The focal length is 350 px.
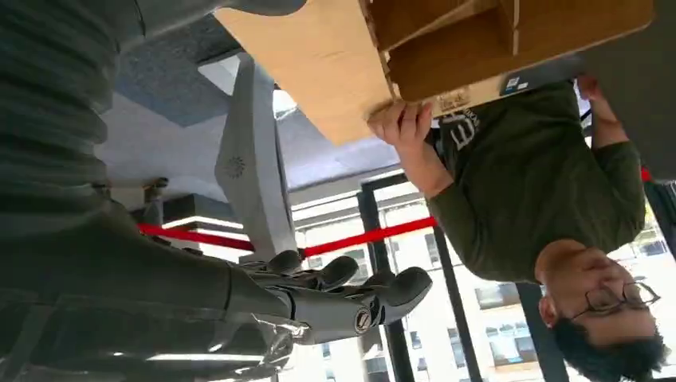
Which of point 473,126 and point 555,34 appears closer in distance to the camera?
point 555,34

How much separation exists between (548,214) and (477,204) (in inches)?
6.17

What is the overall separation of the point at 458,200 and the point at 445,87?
0.62 metres

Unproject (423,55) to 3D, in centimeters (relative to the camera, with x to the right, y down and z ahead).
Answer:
(7.5, -12.2, 30.3)

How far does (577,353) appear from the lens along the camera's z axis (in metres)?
0.66

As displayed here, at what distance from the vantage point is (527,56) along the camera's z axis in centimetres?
27.3

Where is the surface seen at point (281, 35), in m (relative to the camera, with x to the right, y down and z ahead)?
(-0.064, -0.180, 0.390)

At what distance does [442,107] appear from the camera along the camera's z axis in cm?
63.3

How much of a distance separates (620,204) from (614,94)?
0.62 meters

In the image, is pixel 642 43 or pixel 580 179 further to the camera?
pixel 580 179

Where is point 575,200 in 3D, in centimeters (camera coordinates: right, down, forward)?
(53.1, 1.7, 76.8)

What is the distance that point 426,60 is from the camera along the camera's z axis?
30.1cm

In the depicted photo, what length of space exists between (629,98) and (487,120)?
0.60 meters

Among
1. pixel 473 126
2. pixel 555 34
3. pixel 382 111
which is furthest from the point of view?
pixel 473 126

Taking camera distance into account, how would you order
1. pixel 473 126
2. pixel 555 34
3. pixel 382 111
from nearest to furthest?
pixel 555 34 → pixel 382 111 → pixel 473 126

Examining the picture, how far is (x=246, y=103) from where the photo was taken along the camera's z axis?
142.8 cm

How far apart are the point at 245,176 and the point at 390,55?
1133mm

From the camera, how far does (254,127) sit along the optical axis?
54.98 inches

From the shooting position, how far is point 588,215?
0.77 meters

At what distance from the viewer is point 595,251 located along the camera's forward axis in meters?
0.72

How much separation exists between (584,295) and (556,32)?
1.982 ft

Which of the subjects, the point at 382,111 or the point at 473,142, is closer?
the point at 382,111

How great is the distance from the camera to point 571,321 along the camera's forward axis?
26.35 inches
